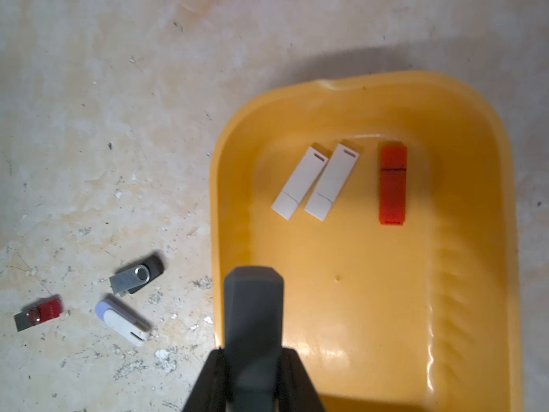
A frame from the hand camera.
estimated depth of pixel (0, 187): 26.6 cm
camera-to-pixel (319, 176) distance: 22.8 cm
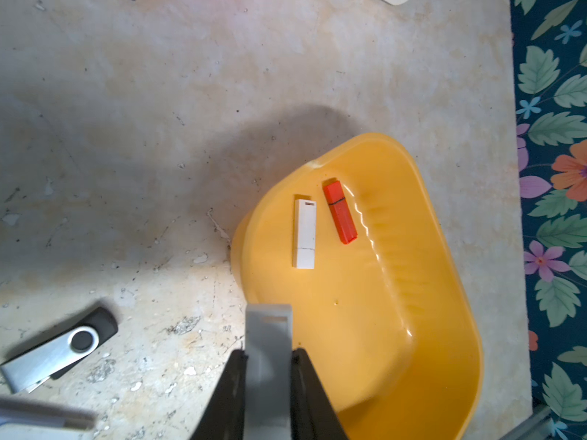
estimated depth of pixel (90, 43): 15.2 cm
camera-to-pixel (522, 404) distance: 41.5 cm
